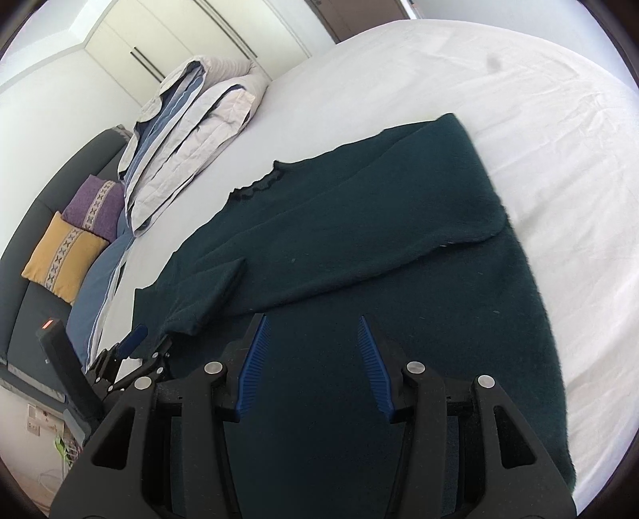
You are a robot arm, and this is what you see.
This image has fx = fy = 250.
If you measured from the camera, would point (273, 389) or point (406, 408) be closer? Point (406, 408)
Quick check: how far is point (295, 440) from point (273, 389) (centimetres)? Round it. 4 centimetres
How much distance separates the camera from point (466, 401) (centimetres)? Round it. 6 centimetres
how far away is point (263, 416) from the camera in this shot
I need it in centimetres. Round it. 16 centimetres
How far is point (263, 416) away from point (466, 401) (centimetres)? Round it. 15 centimetres
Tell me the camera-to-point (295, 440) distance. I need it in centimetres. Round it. 13 centimetres
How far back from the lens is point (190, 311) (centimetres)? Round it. 23 centimetres
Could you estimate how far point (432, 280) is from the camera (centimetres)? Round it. 15 centimetres
